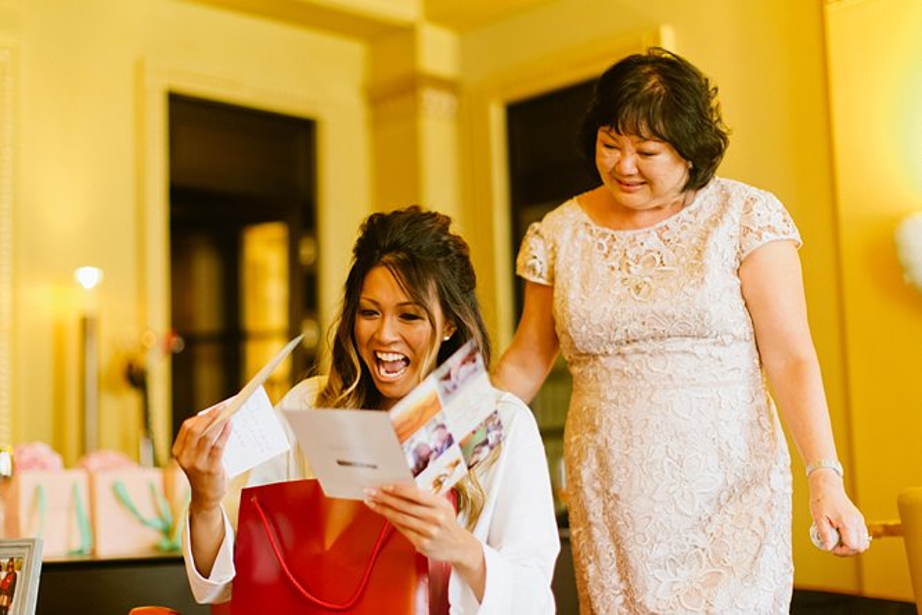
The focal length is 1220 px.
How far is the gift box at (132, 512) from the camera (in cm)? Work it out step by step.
Opposite edges: (132, 467), (132, 557)
True size: about 24.6 cm
Size in pixels = 557 - 467 = 90 px
Depth = focal length * true size / size in pixels = 1220 * 24.6 / 90 = 333.5 cm
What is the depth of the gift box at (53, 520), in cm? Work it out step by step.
Opposite edges: (48, 471), (48, 560)
True size: about 23.6 cm
Size in pixels = 560 - 471 = 89 px
Depth = focal length * true size / size in pixels = 1220 * 23.6 / 89 = 323.5 cm
